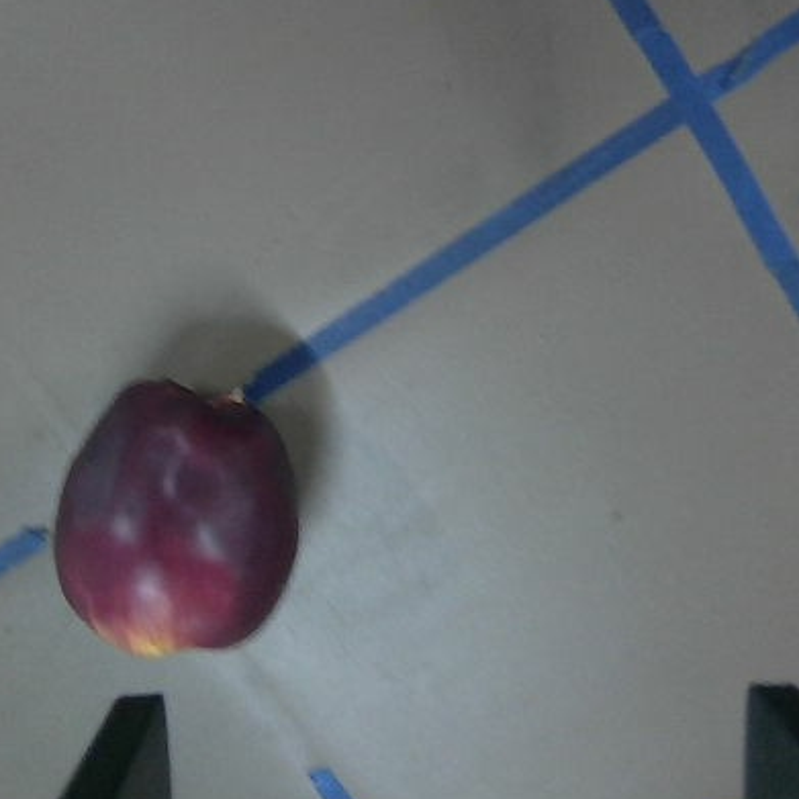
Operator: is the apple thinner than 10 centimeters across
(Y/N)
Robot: Y.
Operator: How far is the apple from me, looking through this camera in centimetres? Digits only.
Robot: 28.6
